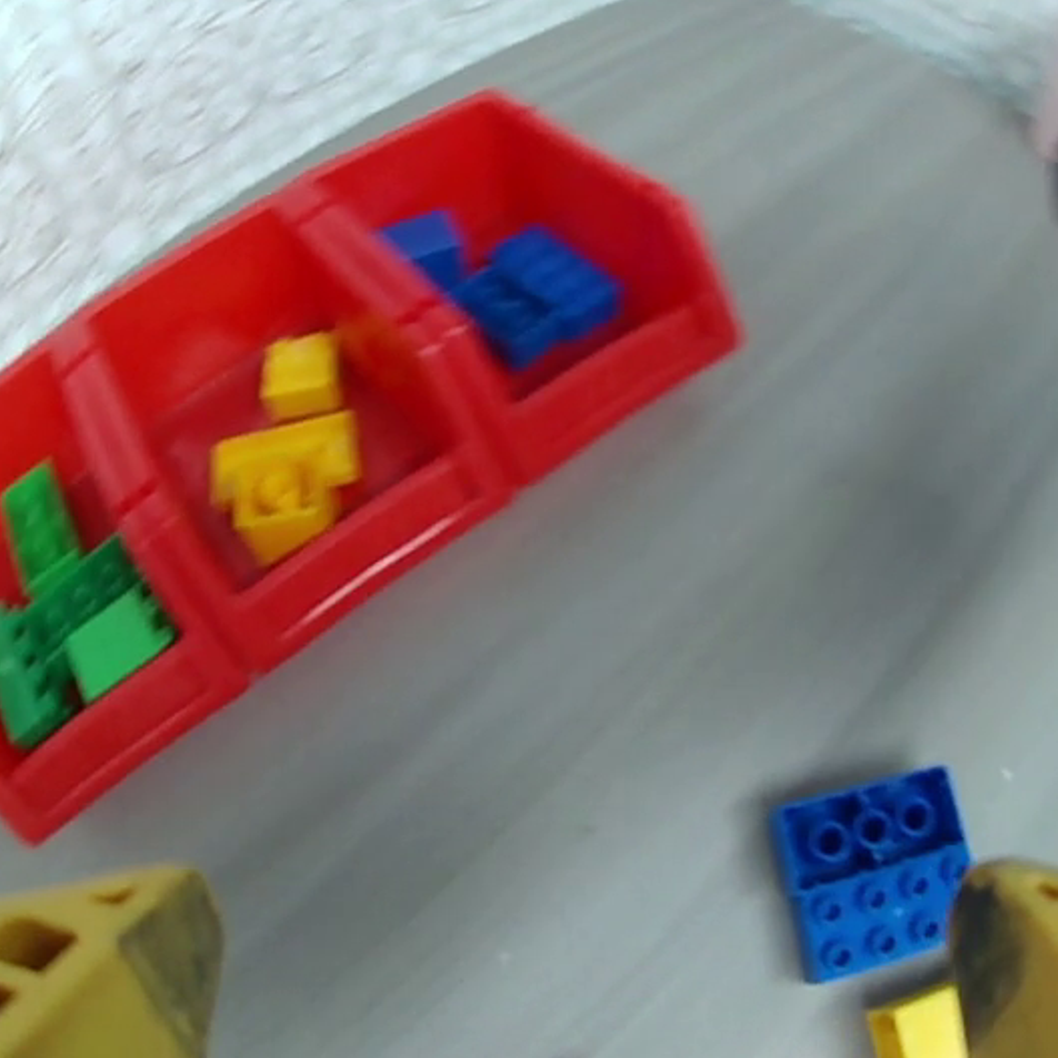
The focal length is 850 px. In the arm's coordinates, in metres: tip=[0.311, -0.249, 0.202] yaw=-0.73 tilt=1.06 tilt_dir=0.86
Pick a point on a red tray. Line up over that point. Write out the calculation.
Red tray: at (366, 583)
Spot straight below the gripper: (589, 984)
Gap right in the picture ≈ -0.078 m
Gap up in the picture ≈ 0.138 m
Picture right, in the arm's axes = (cos(yaw), sin(yaw)) = (cos(-0.73), sin(-0.73)) = (0.745, -0.667)
Picture up, in the arm's axes = (-sin(yaw), cos(yaw)) = (0.667, 0.745)
Move = gap right × picture right + gap up × picture up = -0.078 × (0.745, -0.667) + 0.138 × (0.667, 0.745) = (0.034, 0.155) m
Target = tip + move = (0.311, -0.249) + (0.034, 0.155) = (0.345, -0.094) m
Length of the move = √(0.034² + 0.155²) = 0.159 m
Lined up already (within 0.02 m)? 0.159 ≥ 0.02, so no
